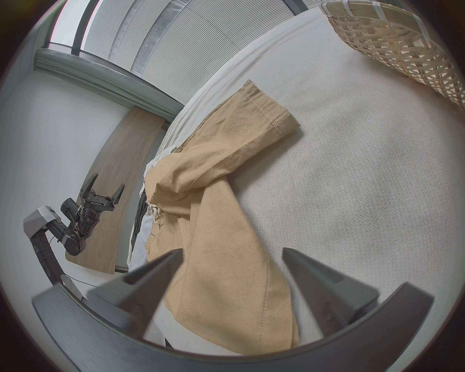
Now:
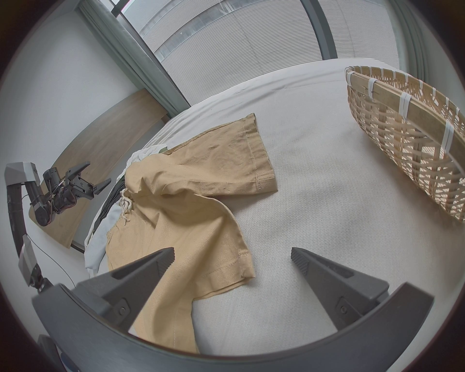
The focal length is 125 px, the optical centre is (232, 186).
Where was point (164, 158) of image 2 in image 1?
[176, 155]
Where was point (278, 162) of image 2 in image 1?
[293, 106]
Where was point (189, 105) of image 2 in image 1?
[182, 105]
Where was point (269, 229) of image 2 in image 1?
[311, 168]
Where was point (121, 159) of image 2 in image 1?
[138, 176]
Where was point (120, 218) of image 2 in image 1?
[153, 225]
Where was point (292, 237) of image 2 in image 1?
[340, 166]
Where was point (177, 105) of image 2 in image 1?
[171, 109]
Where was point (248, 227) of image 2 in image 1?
[287, 175]
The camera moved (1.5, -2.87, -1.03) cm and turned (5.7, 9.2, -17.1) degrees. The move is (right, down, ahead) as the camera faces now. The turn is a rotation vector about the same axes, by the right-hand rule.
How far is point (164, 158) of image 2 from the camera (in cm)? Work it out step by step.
In image 1: (176, 155)
Lens distortion: too large to triangulate
Estimated depth ≈ 36.4 cm
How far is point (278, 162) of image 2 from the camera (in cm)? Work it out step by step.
In image 1: (293, 106)
Lens distortion: too large to triangulate
Estimated depth ≈ 15.7 cm
